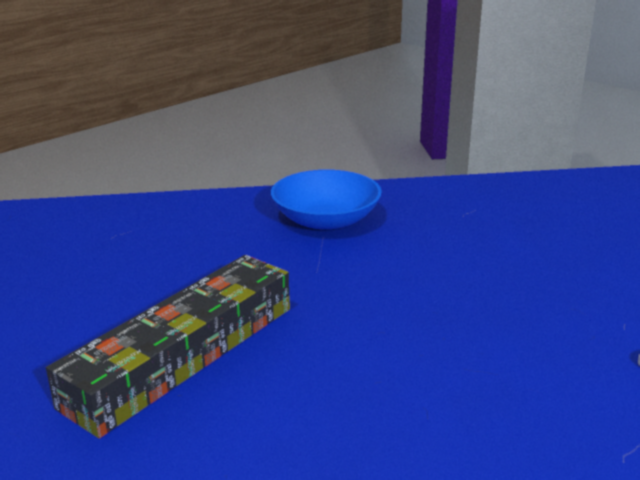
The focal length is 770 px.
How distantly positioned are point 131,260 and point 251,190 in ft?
0.585

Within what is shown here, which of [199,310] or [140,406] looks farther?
[199,310]

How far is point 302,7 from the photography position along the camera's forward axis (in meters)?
4.155

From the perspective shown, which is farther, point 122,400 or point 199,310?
point 199,310

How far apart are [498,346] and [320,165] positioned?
2.519m

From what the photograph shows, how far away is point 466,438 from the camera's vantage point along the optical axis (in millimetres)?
481

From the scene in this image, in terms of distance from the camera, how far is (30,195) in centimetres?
282.2

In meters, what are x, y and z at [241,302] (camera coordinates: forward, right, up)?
(0.560, -0.057, -0.045)

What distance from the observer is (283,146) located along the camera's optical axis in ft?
10.648

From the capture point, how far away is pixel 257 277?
23.16 inches

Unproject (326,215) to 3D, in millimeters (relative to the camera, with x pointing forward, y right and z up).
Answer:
(699, 6, 22)

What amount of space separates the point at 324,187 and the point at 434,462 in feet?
1.252

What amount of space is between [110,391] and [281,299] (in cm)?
16.4

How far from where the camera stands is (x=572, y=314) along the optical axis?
0.604 m

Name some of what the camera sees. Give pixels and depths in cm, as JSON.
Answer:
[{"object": "box", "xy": [166, 344], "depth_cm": 51.2}]

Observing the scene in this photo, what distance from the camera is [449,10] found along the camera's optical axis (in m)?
2.827

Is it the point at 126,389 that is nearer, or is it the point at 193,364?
the point at 126,389

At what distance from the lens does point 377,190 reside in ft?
2.452
